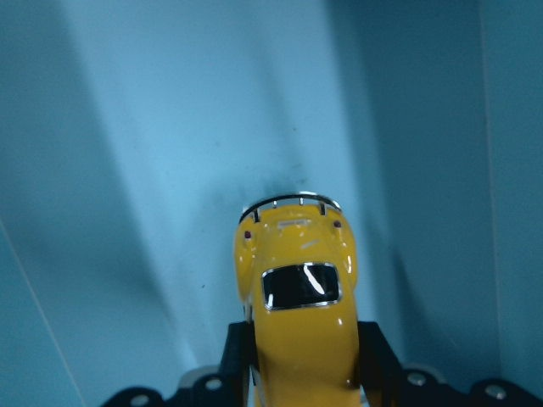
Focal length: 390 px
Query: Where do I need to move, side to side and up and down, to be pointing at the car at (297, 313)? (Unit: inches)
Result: 0.1 in left; 0.9 in up
